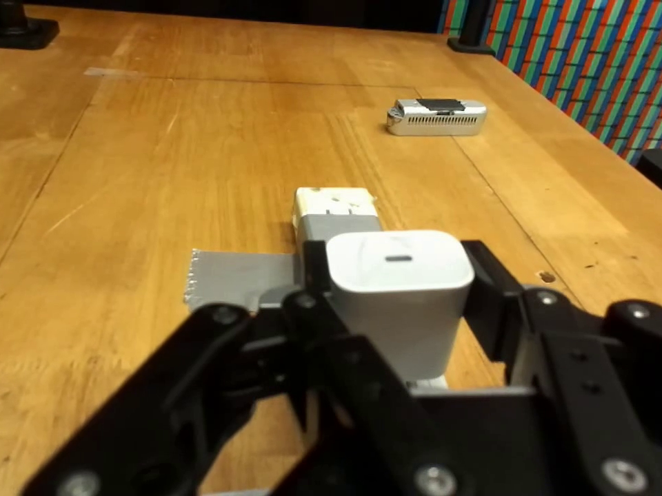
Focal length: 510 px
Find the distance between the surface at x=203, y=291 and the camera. ~256 mm.
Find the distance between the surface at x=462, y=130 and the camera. ~445 mm.
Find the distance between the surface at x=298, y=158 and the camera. ~383 mm.
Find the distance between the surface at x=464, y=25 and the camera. ~671 mm.
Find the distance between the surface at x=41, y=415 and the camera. ~191 mm.
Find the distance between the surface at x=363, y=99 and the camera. ~494 mm.
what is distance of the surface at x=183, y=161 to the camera ~360 mm.
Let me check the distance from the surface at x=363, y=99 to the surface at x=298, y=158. ~146 mm.
